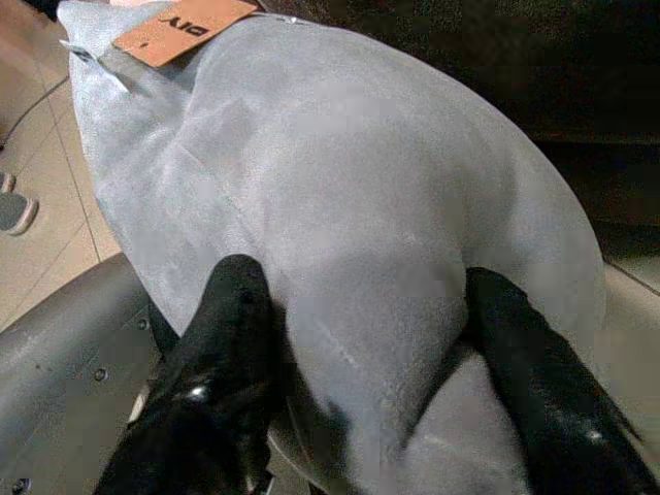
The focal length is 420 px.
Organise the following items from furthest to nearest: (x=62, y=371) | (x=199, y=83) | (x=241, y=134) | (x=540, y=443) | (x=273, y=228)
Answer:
(x=62, y=371)
(x=199, y=83)
(x=241, y=134)
(x=273, y=228)
(x=540, y=443)

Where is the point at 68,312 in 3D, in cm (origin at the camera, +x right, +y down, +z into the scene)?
(-13.7, 3.6, 21.9)

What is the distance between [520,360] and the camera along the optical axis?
68 mm

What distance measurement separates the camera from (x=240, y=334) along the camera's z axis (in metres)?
0.07

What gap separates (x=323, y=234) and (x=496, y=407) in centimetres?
4.2

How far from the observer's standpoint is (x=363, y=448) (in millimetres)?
67

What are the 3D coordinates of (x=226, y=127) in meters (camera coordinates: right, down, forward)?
(-0.028, -0.032, 0.114)

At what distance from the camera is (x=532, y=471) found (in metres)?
0.06

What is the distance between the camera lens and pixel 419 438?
6.4cm

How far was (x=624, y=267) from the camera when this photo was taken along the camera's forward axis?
1.066 ft

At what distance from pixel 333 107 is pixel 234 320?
2.18 inches

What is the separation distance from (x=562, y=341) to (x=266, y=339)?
0.05m

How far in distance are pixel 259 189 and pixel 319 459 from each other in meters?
0.06

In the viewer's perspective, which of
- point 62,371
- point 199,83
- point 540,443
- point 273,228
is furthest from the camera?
point 62,371

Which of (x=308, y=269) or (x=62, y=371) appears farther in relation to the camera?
(x=62, y=371)

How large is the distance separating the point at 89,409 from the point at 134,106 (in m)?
0.15

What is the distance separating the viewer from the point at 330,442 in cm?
7.1

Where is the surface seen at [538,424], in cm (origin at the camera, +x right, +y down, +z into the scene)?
(3.0, 2.6, 6.1)

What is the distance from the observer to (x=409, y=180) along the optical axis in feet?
0.28

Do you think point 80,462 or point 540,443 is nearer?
point 540,443

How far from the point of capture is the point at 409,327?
0.07 metres

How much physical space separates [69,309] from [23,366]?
34 millimetres

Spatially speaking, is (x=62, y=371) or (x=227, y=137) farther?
(x=62, y=371)
